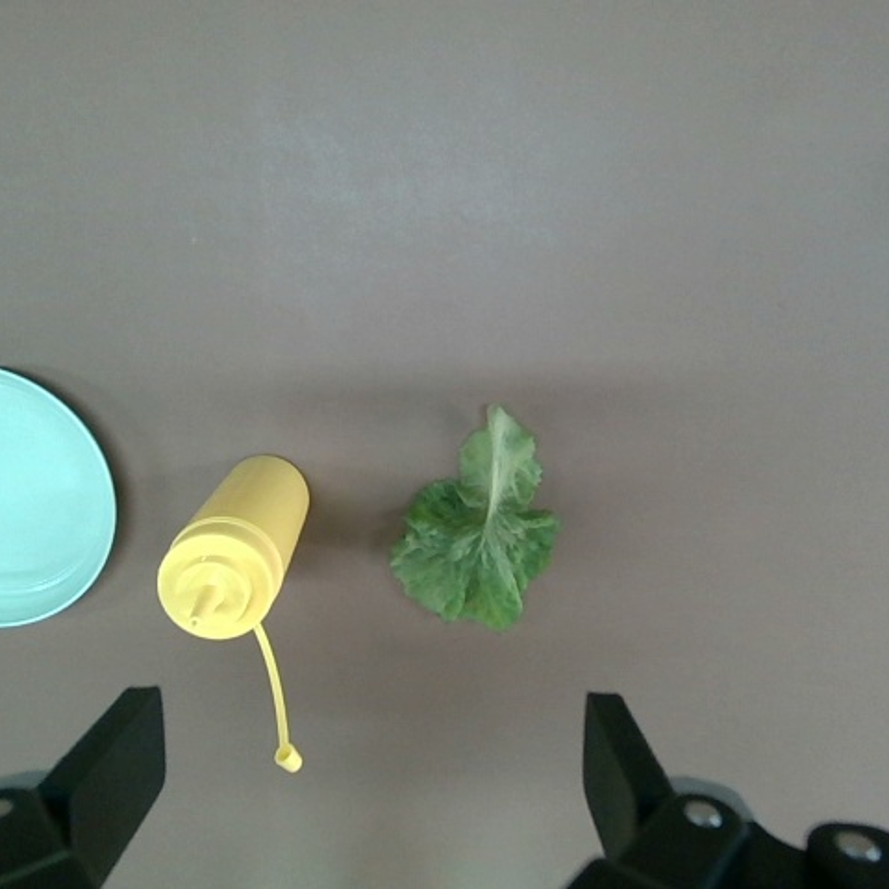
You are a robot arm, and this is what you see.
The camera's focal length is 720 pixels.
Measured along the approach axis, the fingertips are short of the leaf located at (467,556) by 367 mm.
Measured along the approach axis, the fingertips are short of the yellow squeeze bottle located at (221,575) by 208 mm.
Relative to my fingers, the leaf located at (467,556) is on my right.
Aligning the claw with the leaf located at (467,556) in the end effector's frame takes 43 mm to the right and 65 mm down.
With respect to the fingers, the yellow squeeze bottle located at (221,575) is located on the left.
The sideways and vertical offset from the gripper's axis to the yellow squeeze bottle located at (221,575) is 95 mm to the left and 31 mm down.
